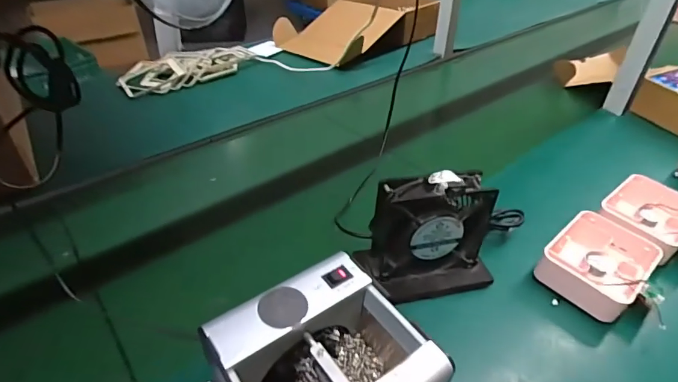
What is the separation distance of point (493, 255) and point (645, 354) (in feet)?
0.617

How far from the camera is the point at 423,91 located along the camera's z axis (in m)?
1.105

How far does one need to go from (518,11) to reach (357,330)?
69.04 inches

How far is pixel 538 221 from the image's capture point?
0.605 metres

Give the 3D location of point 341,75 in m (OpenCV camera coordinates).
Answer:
(0.005, -0.271, 0.980)

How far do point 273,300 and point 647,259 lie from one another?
471 millimetres

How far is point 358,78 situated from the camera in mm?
983

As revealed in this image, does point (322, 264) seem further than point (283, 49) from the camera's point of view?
No

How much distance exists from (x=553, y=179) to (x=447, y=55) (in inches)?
20.85

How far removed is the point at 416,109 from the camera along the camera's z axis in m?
1.117

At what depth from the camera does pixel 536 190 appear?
65.9 cm

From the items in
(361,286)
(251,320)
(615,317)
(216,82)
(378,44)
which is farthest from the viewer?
(378,44)

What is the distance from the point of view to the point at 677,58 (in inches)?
51.65

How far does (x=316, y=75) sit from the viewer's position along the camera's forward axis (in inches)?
38.04

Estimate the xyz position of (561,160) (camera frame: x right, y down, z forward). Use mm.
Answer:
(383, -52, 712)

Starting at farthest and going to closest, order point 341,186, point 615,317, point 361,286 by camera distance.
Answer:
point 341,186 → point 615,317 → point 361,286

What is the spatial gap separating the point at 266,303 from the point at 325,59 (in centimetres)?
89.2

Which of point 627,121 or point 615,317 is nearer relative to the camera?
point 615,317

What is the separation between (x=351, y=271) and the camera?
316mm

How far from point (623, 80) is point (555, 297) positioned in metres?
0.545

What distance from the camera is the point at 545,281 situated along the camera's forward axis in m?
0.495

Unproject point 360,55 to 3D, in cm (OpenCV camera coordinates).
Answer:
(5.2, -34.2, 105.7)

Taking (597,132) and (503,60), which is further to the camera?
(503,60)
